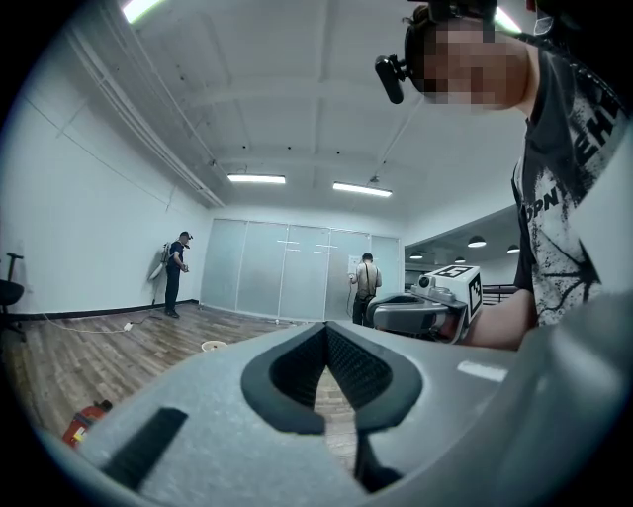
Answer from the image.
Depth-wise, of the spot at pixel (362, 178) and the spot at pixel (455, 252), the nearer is the spot at pixel (362, 178).
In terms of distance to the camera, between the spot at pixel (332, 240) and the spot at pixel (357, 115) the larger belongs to the spot at pixel (332, 240).
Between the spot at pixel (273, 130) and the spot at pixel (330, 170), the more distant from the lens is the spot at pixel (330, 170).
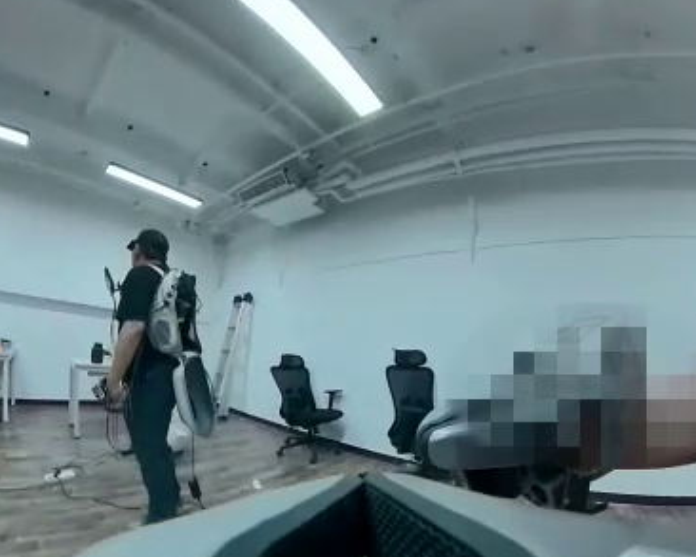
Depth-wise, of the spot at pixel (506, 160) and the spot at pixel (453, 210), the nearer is the spot at pixel (506, 160).
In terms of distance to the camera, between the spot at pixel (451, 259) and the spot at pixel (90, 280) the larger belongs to the spot at pixel (90, 280).
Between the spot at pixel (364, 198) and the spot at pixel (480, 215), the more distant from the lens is the spot at pixel (364, 198).
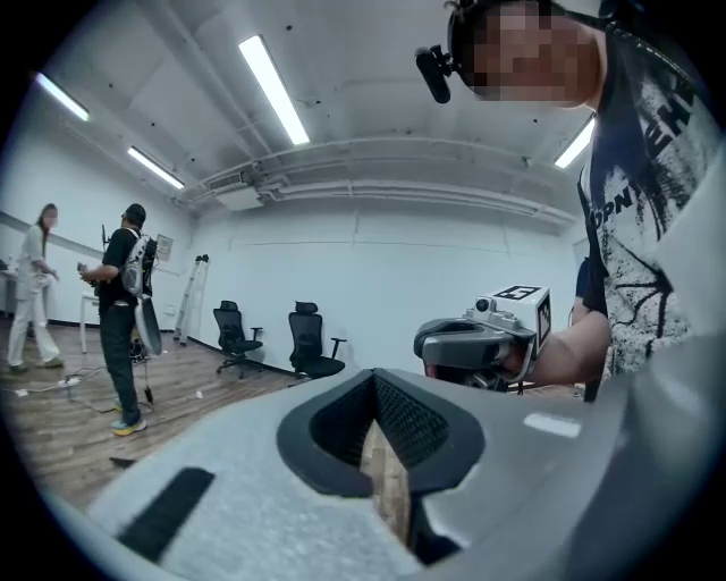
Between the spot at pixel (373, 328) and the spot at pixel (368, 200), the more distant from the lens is the spot at pixel (368, 200).
